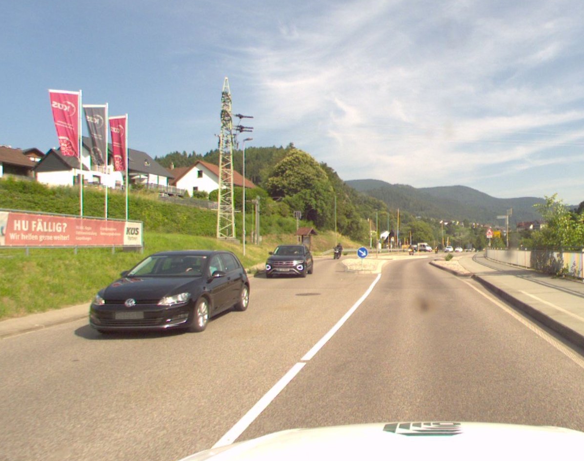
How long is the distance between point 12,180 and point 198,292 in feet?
165

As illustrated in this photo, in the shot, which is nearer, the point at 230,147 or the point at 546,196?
the point at 546,196

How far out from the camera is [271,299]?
45.5 feet

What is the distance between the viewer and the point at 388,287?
1680 centimetres

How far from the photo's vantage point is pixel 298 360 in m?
6.55

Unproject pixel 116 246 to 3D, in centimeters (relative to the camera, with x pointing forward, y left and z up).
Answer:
(1916, 587, -58)

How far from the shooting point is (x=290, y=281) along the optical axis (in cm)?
2030

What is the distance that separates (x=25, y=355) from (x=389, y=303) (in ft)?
24.3

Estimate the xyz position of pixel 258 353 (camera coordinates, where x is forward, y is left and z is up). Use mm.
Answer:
(7020, 382, -1710)

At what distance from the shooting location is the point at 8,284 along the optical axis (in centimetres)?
1246

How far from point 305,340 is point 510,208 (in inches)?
1039

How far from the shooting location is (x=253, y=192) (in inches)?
3275

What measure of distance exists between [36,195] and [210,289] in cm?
4803

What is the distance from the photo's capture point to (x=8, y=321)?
11.0 meters

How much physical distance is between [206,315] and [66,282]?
6301 millimetres

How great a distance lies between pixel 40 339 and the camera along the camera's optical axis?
9202 millimetres

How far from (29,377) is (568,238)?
1817 cm

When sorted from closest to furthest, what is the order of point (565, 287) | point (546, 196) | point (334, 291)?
point (565, 287), point (334, 291), point (546, 196)

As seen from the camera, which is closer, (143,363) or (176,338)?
(143,363)

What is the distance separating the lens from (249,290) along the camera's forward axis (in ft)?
39.8

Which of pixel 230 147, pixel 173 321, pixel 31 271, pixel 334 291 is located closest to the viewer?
pixel 173 321

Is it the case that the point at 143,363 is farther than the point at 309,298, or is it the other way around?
the point at 309,298

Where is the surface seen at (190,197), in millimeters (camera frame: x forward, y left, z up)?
(86110, 15349, 5371)
